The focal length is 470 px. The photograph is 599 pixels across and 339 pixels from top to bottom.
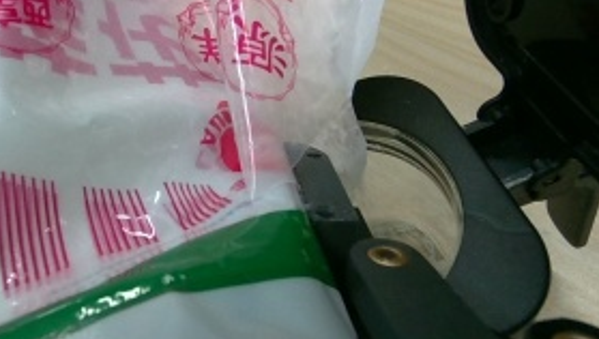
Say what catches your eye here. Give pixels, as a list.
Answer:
- clear glass jar (417,189)

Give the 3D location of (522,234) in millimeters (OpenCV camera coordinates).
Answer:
(44, 13, 101)

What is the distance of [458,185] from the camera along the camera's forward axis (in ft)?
0.362

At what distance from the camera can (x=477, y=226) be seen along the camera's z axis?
0.341 ft

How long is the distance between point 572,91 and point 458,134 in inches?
0.98

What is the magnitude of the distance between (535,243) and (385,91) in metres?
0.046

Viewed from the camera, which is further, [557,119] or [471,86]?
[471,86]

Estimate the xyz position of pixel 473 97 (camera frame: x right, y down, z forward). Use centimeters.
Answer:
(7.8, -3.3, 22.3)

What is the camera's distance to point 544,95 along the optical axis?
107mm

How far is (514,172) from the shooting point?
0.110 meters

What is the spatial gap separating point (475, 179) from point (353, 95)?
1.32 inches

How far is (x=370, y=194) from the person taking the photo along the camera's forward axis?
20.7cm

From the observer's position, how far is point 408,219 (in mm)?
196

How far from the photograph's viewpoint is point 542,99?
0.108 metres

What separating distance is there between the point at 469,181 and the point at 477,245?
1.6 cm

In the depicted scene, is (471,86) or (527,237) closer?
(527,237)

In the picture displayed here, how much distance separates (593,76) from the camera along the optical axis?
95 mm
